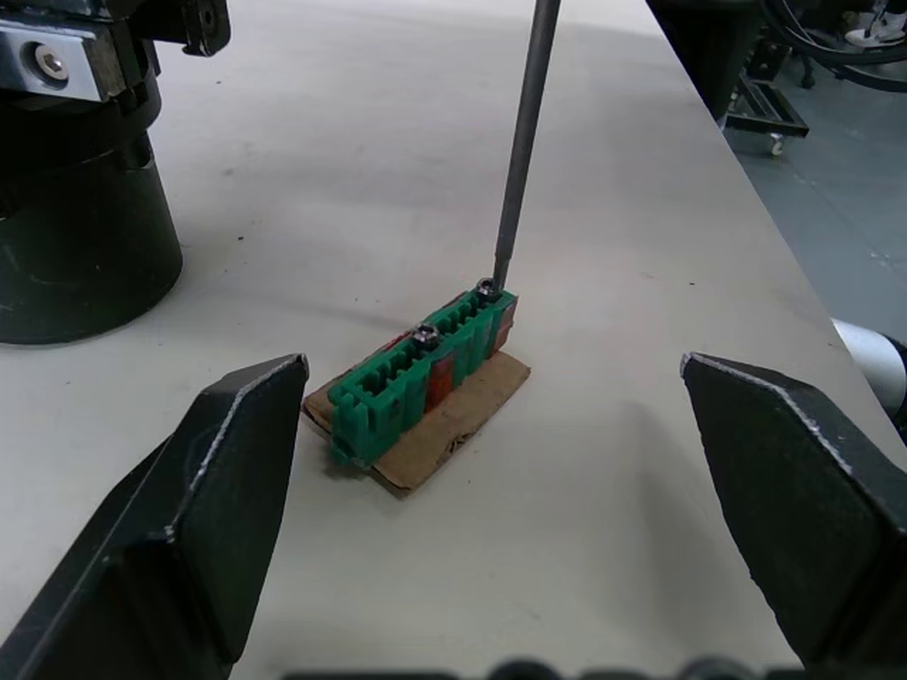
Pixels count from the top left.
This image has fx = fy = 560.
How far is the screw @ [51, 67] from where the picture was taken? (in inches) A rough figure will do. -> Approximately 3 in.
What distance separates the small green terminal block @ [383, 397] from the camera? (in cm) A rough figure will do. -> About 10 cm from the camera.
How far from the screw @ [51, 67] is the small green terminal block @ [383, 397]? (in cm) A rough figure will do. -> ~7 cm
